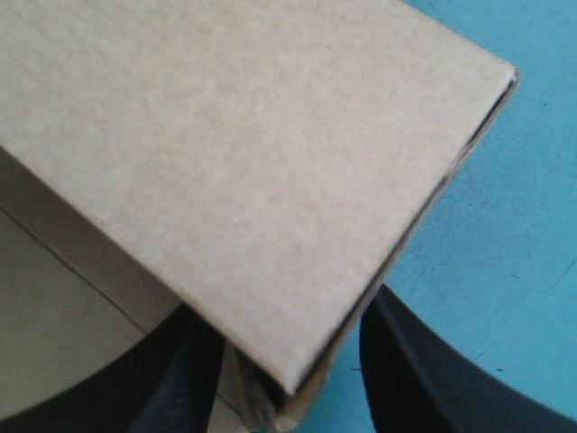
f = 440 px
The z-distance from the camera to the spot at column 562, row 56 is 12in.
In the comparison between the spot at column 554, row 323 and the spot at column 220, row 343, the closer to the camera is the spot at column 220, row 343.
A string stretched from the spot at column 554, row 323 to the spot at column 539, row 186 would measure 3in.
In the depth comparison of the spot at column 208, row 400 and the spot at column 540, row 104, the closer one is the spot at column 208, row 400.
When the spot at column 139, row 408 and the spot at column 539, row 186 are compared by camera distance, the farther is the spot at column 539, row 186.
